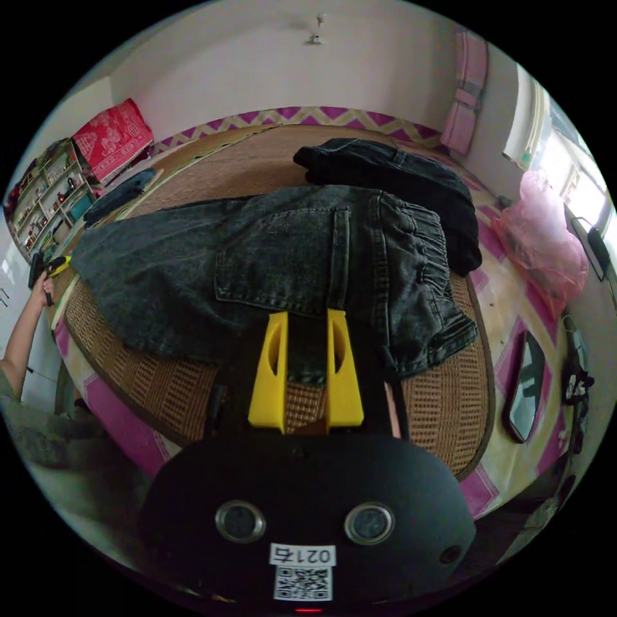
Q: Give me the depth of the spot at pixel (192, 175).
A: About 0.549 m.
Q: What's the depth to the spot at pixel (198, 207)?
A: About 0.359 m.
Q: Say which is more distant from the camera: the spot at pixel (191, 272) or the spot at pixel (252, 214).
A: The spot at pixel (252, 214) is further.
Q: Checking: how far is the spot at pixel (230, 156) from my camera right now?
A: Maybe 0.638 m.
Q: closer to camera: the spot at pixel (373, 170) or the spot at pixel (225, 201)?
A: The nearer one is the spot at pixel (373, 170).
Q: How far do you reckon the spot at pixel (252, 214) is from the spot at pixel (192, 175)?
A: Approximately 0.598 m.
